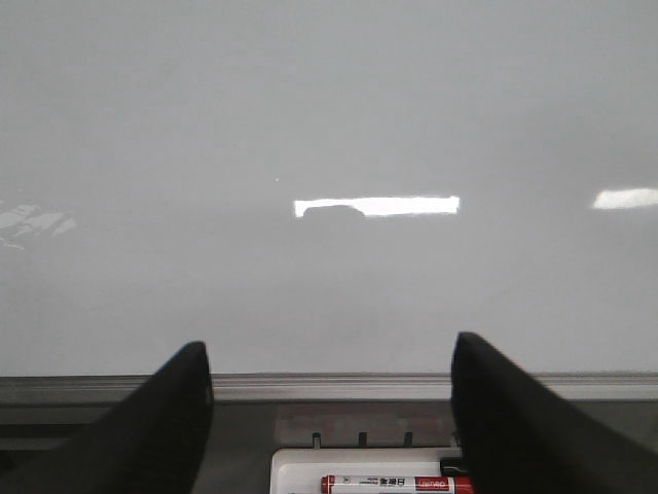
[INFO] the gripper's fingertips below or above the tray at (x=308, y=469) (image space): Above.
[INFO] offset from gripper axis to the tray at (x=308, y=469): Left: 1.8 cm, then down: 27.1 cm.
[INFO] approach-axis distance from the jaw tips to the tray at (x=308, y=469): 24.0 cm.
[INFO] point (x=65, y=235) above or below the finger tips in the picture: Above.
